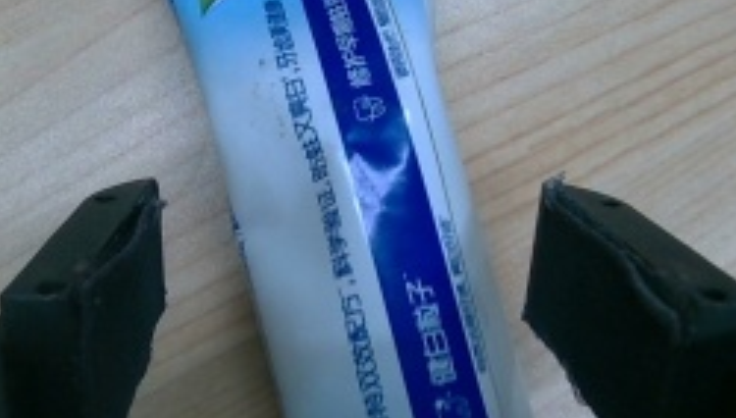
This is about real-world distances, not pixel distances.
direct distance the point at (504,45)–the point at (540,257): 6.0 centimeters
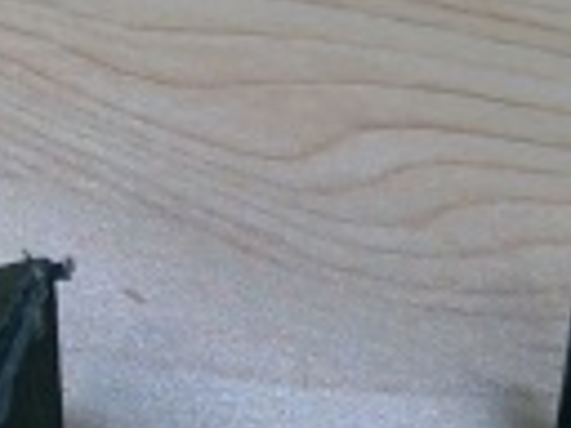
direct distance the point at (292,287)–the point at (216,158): 2.2 centimeters
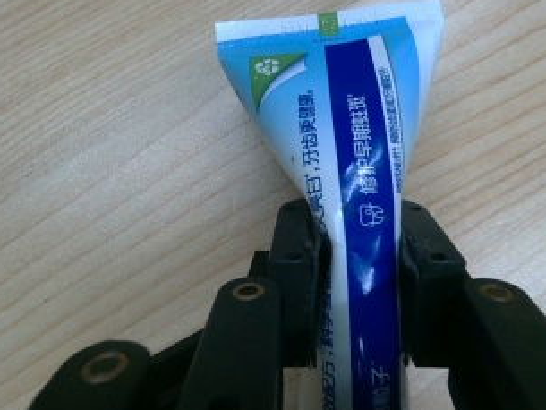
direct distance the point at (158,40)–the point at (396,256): 10.6 centimeters
